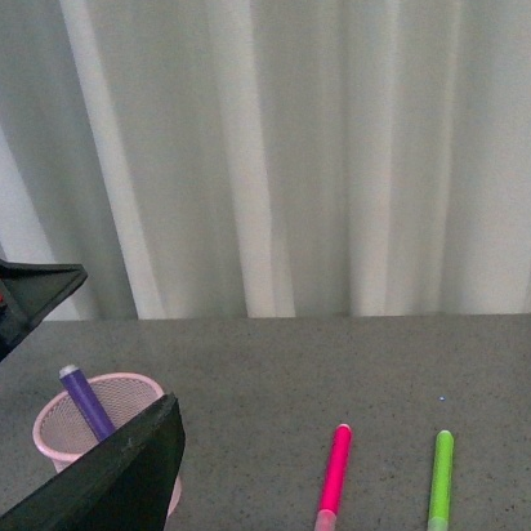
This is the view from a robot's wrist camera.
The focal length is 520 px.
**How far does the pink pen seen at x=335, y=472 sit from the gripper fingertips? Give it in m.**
Approximately 0.357 m

